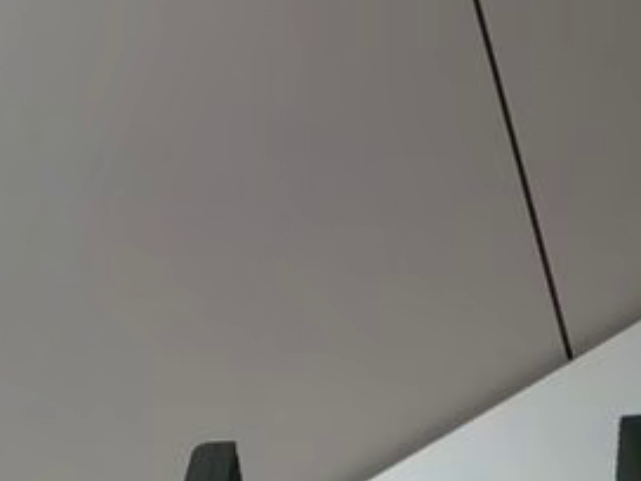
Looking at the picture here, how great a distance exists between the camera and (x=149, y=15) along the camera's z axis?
457 millimetres

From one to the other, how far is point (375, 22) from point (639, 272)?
0.261 m

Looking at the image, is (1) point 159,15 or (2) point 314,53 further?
(2) point 314,53

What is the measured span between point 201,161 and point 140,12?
82 millimetres

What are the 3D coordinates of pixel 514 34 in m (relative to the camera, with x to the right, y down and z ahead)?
(0.116, -0.123, 0.540)

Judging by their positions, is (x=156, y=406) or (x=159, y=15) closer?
(x=159, y=15)

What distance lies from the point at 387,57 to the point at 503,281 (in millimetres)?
162

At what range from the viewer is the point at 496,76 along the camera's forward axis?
0.544 metres

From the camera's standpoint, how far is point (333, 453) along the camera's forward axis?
557 mm

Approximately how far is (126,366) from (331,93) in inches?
7.06

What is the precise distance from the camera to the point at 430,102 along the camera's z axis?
1.734 ft

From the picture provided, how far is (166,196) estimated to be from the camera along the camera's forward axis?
48.3cm

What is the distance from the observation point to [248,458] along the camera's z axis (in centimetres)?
53.6

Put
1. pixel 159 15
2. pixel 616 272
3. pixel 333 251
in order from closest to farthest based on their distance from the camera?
1. pixel 159 15
2. pixel 333 251
3. pixel 616 272

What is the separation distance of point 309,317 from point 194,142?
121 millimetres

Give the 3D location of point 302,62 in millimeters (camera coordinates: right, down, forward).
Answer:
(-9, -96, 494)

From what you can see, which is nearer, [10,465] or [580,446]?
[10,465]

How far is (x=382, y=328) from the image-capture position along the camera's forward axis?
21.70 inches

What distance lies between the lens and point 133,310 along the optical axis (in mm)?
490

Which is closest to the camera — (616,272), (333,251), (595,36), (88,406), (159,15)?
(159,15)

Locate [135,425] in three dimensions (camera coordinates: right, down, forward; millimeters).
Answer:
(-96, 95, 505)

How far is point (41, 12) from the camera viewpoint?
43.8cm

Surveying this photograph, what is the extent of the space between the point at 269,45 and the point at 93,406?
0.678ft
